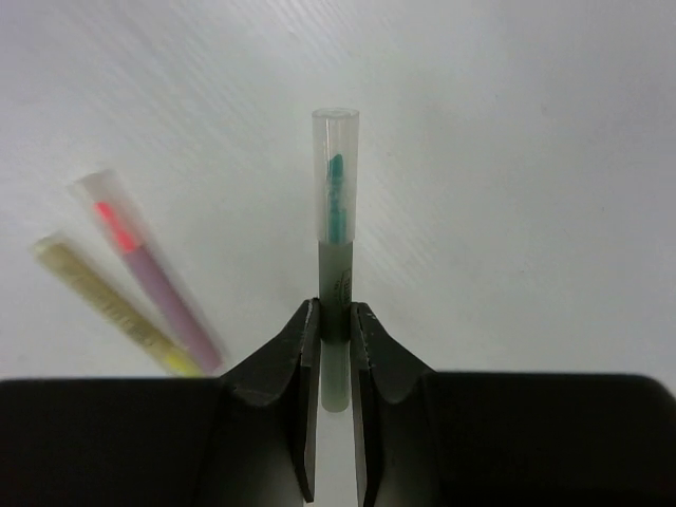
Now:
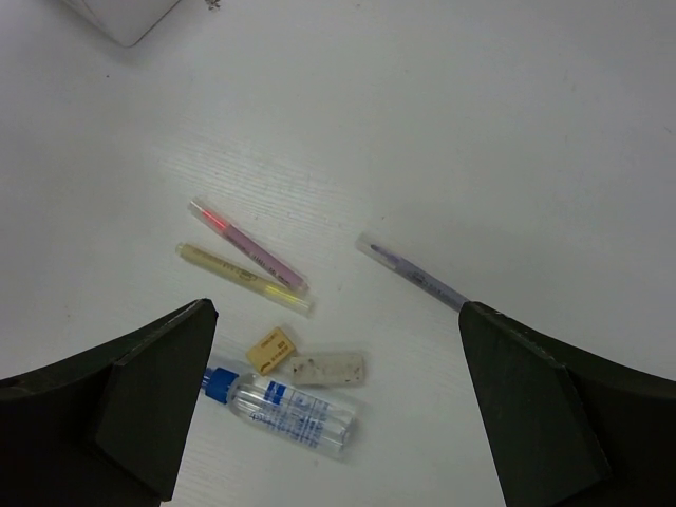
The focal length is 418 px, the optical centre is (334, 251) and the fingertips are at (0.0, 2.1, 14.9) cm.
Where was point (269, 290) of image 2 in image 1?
[169, 364]
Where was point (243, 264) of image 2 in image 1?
[143, 307]
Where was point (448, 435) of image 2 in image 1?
out of view
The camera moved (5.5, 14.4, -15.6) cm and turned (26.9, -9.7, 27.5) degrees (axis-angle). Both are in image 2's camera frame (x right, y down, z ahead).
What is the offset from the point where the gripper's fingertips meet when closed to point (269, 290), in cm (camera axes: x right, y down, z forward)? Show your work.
In image 1: (169, 364)
Lens distortion: small
Without the rotation = (169, 364) rotated by (-26.9, 9.7, -27.5) degrees = (349, 682)
Disparity in y = 682 − 290 = 392 px
Pixels from centre = 682 − 251 = 431 px
Depth = (focal length × move down − pixels from centre × move ahead) ÷ disparity = (418 × 14.4 − 431 × (-15.6)) ÷ 392 = (6019.2 − (-6723.6)) ÷ 392 = 12742.8 ÷ 392 = 32.5 cm
Right of the camera = (x − centre x) × depth ÷ focal length = (269 − 334) × 32.5 ÷ 418 = -5.1 cm
Down from the camera = (y − centre y) × depth ÷ focal length = (290 − 251) × 32.5 ÷ 418 = 3.0 cm
From the fingertips = (right, down, depth) − fingertips = (-5.1, 3.0, 32.5) − (0.0, 2.1, 14.9) = (-5.1, 0.9, 17.6) cm
Would the fingertips close on that exact spot? no
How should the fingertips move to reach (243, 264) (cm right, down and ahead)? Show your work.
In image 1: (143, 307)
Lens distortion: small
Without the rotation = (143, 307) rotated by (-26.9, 9.7, -27.5) degrees = (293, 609)
Disparity in y = 609 − 264 = 345 px
Pixels from centre = 609 − 251 = 358 px
Depth = (focal length × move down − pixels from centre × move ahead) ÷ disparity = (418 × 14.4 − 358 × (-15.6)) ÷ 345 = (6019.2 − (-5584.8)) ÷ 345 = 11604 ÷ 345 = 33.6 cm
Right of the camera = (x − centre x) × depth ÷ focal length = (243 − 334) × 33.6 ÷ 418 = -7.3 cm
Down from the camera = (y − centre y) × depth ÷ focal length = (264 − 251) × 33.6 ÷ 418 = 1.0 cm
From the fingertips = (right, down, depth) − fingertips = (-7.3, 1.0, 33.6) − (0.0, 2.1, 14.9) = (-7.3, -1.1, 18.7) cm
Would the fingertips close on that exact spot? no
